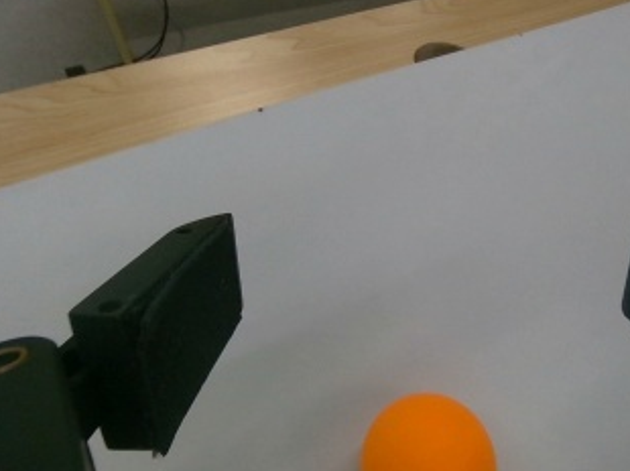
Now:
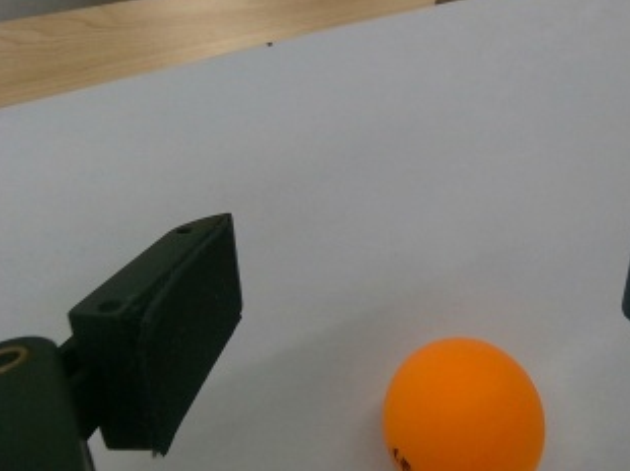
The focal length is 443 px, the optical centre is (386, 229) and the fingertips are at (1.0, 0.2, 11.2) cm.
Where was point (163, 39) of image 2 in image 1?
[164, 101]
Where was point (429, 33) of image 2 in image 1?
[410, 91]
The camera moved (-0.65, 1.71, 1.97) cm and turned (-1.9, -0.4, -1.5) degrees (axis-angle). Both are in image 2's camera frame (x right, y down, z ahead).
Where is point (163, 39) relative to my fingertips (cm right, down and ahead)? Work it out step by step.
Match in image 1: (164, 101)
Lens distortion: small
Without the rotation = (164, 101) rotated by (1.9, 0.4, 1.5) degrees = (169, 80)
Shift in y = 80 - 39 = 41 px
Pixels from centre = 80 - 229 = -149 px
Depth = (focal length * move down - pixels from centre * move ahead) / shift = (443 * 1.71 - (-149) * 1.97) / 41 = (757.53 - (-293.53)) / 41 = 1051.06 / 41 = 25.6 cm
Right of the camera: about -13.0 cm
Down from the camera: about -11.1 cm
From the fingertips = (right, down, depth) - fingertips = (-13.0, -11.1, 25.6) - (1.0, 0.2, 11.2) = (-14.0, -11.3, 14.4) cm
Between the fingers? no
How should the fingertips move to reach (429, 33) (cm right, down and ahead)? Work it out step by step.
Match in image 1: (410, 91)
Lens distortion: small
Without the rotation = (410, 91) rotated by (1.9, 0.4, 1.5) degrees = (417, 75)
Shift in y = 75 - 33 = 42 px
Pixels from centre = 75 - 229 = -154 px
Depth = (focal length * move down - pixels from centre * move ahead) / shift = (443 * 1.71 - (-154) * 1.97) / 42 = (757.53 - (-303.38)) / 42 = 1060.91 / 42 = 25.3 cm
Right of the camera: about 2.5 cm
Down from the camera: about -11.3 cm
From the fingertips = (right, down, depth) - fingertips = (2.5, -11.3, 25.3) - (1.0, 0.2, 11.2) = (1.5, -11.5, 14.1) cm
Between the fingers? no
